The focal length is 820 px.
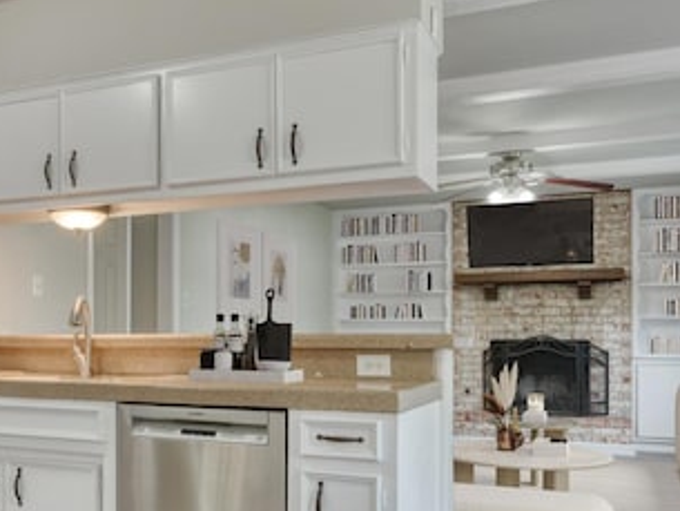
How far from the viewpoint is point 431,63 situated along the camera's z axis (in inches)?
122

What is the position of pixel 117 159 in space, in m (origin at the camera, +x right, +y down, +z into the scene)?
(-0.90, -0.38, 3.23)

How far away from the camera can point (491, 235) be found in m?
8.97

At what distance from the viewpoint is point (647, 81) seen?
5.09 meters

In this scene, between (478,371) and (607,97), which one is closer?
(607,97)

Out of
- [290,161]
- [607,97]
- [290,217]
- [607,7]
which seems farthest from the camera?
[290,217]

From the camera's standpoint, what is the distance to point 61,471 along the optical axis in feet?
9.27

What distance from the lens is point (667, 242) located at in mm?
8628

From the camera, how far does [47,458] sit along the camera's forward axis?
2.85 metres

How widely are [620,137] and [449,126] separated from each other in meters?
1.27

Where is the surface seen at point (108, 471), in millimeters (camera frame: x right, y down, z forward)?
(-819, 763, 2751)

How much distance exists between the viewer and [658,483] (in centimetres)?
657

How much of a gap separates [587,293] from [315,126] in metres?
6.39

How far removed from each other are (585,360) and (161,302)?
6076 millimetres

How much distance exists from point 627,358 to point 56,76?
22.7ft

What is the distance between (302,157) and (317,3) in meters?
0.56

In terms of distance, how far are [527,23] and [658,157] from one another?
146 inches

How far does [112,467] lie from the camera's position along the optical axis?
275cm

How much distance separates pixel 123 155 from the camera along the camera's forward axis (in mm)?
3220

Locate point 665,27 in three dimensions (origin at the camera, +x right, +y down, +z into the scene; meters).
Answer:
(1.60, -1.12, 4.47)

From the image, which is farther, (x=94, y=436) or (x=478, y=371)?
(x=478, y=371)

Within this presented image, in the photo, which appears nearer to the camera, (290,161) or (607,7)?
(290,161)

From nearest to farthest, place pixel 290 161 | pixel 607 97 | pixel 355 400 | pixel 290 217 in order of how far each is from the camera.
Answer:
pixel 355 400 < pixel 290 161 < pixel 607 97 < pixel 290 217
